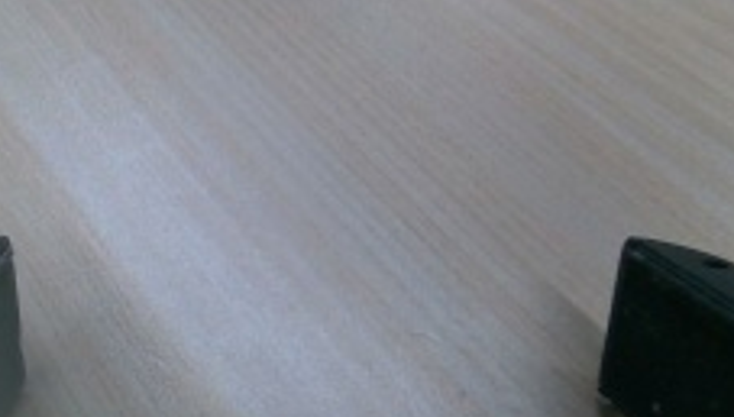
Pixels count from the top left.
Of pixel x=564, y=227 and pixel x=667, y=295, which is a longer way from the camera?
Pixel x=564, y=227 is the more distant one.
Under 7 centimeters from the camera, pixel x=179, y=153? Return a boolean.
false
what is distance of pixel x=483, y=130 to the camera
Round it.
13 centimeters, roughly.
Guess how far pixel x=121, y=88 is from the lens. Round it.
Estimated at 12 centimeters.
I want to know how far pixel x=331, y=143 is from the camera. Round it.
Approximately 12 centimeters.
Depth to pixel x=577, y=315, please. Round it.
11 centimeters from the camera.
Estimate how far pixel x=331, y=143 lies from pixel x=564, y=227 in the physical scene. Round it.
Best guess: 4 centimeters.
